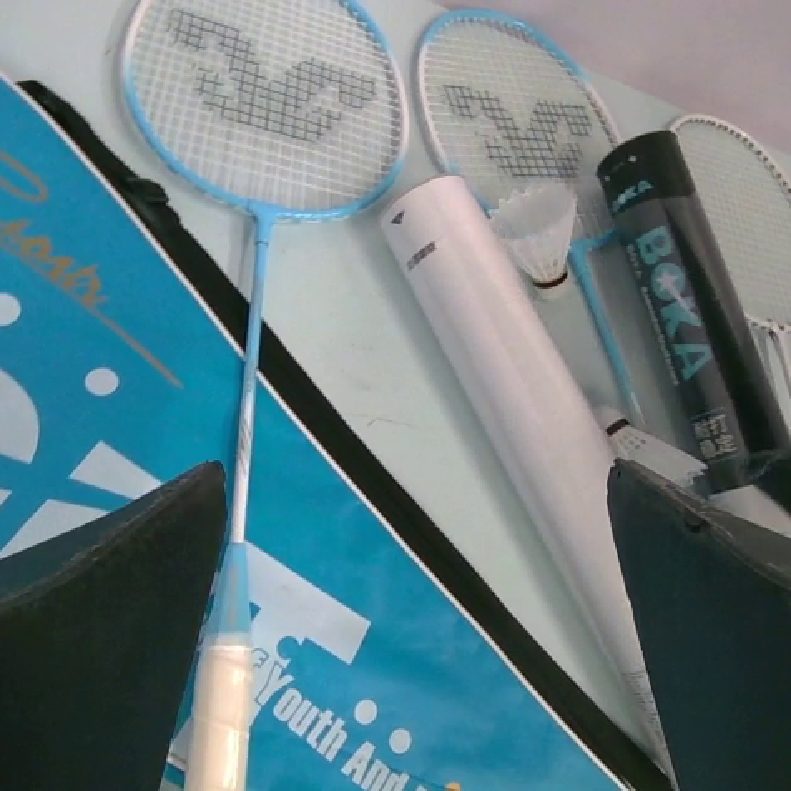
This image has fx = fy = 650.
[INFO] gripper approach distance the blue cover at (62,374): 14.2 cm
[INFO] fingertips → the white feather shuttlecock at (535,216): 34.3 cm
[INFO] the white tube at (554,449) lateral offset from the fingertips: 8.0 cm to the right
[INFO] TCP to the white tube at (554,449) along tool axis: 14.4 cm
[INFO] L/R of the blue cover w.r.t. gripper: left
